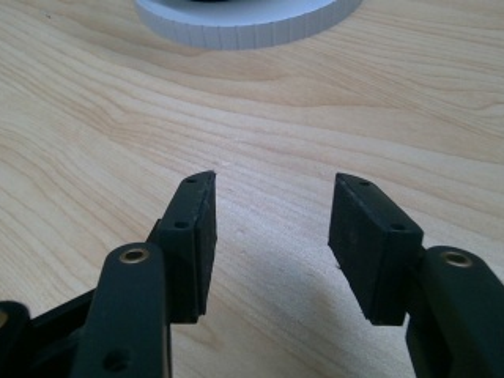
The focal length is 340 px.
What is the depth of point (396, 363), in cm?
10.8
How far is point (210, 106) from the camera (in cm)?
17.9
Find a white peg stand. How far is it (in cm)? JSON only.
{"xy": [229, 24], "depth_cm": 19.5}
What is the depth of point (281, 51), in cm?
20.0
